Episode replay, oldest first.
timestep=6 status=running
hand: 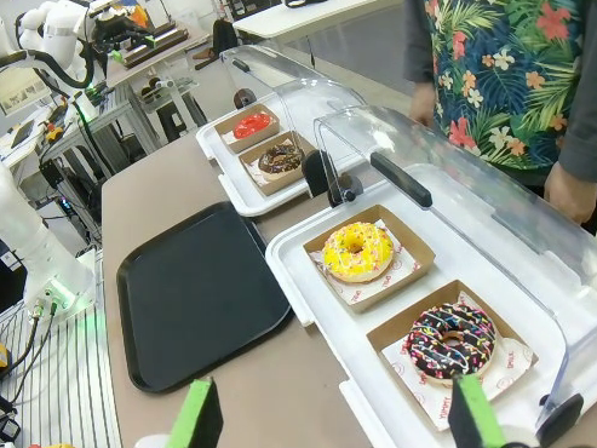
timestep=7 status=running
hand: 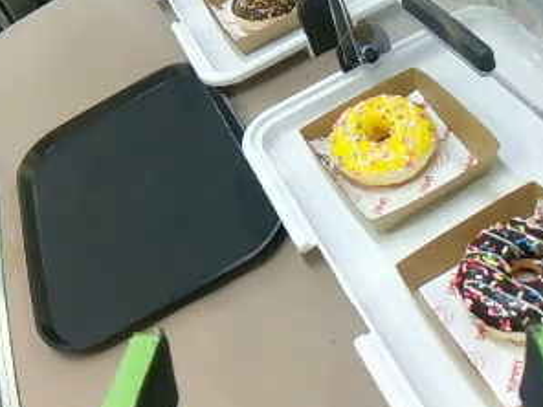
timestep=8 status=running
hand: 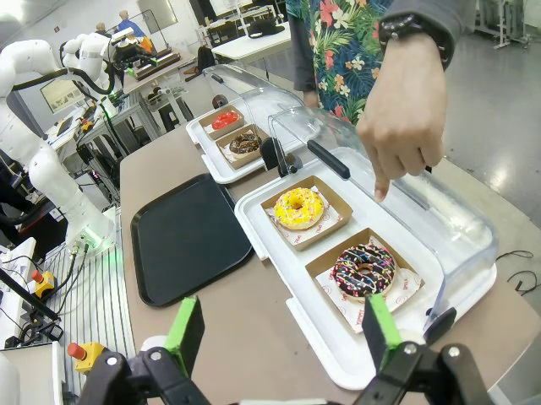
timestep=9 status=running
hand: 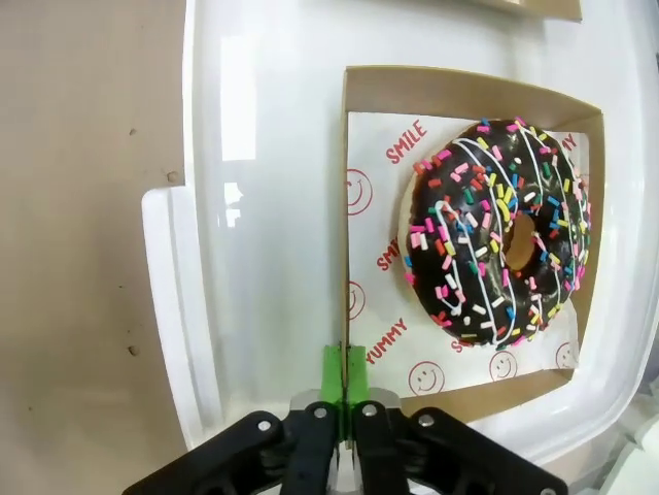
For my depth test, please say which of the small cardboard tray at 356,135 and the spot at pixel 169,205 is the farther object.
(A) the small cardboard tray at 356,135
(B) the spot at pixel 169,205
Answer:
A
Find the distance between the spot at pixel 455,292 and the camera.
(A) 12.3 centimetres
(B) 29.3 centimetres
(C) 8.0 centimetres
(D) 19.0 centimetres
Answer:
A
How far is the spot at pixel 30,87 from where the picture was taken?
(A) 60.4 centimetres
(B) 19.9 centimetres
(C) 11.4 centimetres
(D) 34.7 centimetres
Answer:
C
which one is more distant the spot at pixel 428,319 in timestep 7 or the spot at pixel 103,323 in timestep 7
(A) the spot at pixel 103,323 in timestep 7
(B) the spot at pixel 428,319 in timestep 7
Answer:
A
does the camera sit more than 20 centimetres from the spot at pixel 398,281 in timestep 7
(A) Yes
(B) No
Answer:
A
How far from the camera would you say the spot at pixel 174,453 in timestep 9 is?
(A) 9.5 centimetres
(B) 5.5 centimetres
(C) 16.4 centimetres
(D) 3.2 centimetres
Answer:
C
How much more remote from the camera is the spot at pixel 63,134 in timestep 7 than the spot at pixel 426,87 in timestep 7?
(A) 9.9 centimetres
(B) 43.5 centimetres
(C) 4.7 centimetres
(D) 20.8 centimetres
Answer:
D
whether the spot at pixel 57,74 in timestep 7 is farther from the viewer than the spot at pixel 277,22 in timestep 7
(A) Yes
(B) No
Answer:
A
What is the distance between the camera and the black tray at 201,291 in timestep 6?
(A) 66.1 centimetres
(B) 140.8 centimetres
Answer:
A
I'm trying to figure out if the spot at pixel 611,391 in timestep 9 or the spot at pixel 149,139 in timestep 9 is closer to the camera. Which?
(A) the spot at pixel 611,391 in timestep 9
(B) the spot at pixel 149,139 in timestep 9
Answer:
B
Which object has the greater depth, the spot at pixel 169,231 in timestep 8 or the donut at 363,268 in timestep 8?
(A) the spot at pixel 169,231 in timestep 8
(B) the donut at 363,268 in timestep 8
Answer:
A
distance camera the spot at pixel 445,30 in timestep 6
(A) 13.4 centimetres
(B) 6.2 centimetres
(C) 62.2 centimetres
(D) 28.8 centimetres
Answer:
C
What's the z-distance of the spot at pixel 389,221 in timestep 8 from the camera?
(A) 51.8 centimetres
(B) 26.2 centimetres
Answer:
A
